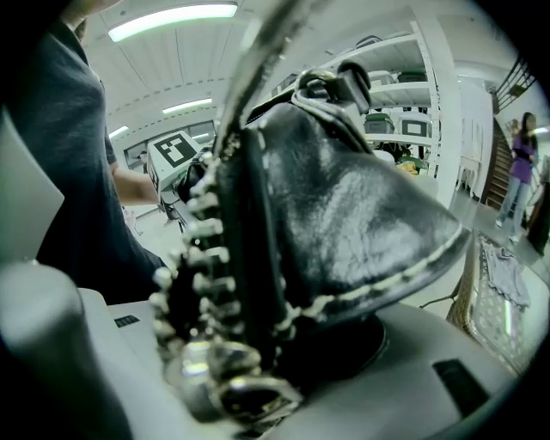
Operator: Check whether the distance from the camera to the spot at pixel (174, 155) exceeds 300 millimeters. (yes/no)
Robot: No
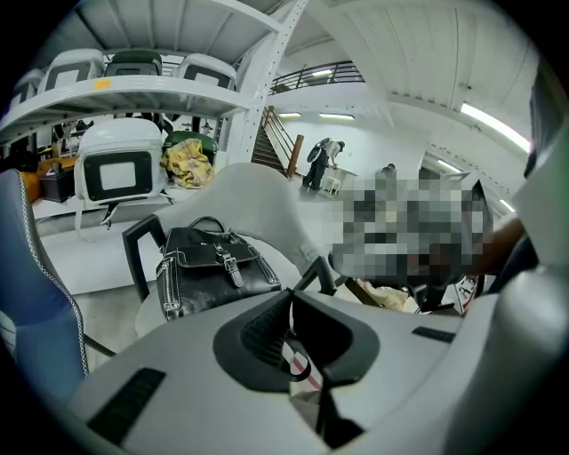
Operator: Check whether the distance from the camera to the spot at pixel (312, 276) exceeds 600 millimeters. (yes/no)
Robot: No
